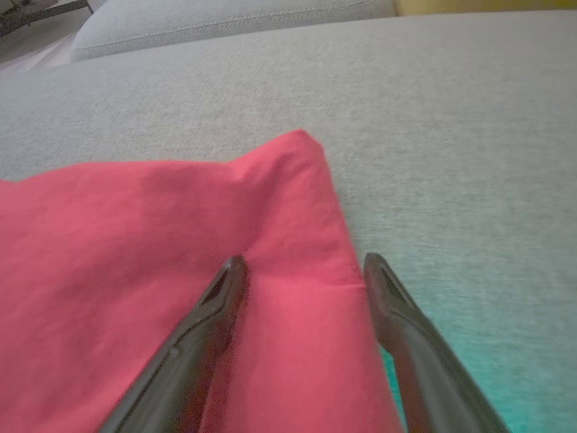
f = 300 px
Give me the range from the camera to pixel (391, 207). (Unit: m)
That's 0.124 m.
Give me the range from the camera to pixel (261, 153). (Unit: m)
That's 0.112 m.
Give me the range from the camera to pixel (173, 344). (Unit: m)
That's 0.068 m.
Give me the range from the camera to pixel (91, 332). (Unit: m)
That's 0.080 m.
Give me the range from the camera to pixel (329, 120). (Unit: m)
That's 0.166 m.
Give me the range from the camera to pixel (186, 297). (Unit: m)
That's 0.090 m.
